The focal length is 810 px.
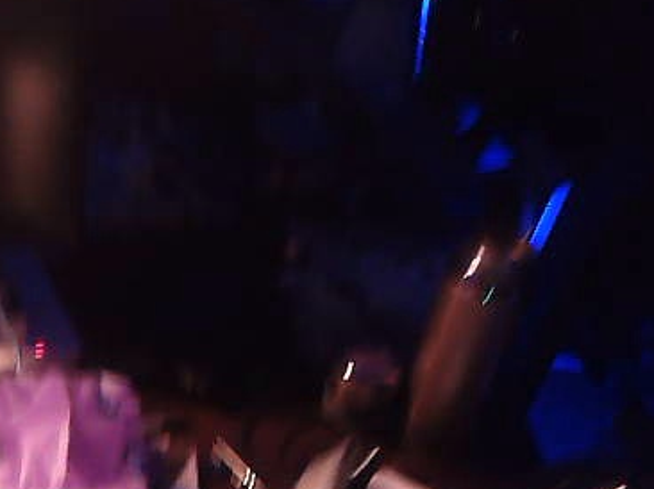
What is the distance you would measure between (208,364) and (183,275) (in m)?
0.151

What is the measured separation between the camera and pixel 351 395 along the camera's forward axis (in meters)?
0.716

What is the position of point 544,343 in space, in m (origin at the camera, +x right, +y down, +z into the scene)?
(0.277, 0.127, 1.046)

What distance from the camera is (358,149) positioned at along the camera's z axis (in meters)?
1.001

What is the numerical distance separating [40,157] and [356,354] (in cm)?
31.6

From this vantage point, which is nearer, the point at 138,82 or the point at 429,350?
the point at 429,350

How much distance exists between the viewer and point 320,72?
1.020 m

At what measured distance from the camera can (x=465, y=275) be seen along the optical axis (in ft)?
2.135

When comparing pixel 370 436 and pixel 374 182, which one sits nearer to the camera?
pixel 370 436

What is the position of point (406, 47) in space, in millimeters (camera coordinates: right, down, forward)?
(114, -283, 1212)

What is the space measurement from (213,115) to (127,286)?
0.917 feet

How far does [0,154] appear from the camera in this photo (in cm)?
60.2

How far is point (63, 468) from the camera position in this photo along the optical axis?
1.663 ft

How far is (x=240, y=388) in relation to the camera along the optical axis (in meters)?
0.753

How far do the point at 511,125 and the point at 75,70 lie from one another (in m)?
0.615

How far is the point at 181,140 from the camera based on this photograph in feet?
3.248

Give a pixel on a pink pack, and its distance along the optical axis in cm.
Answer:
[56, 459], 51.4 cm

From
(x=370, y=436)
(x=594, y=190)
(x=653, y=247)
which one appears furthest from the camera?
(x=653, y=247)
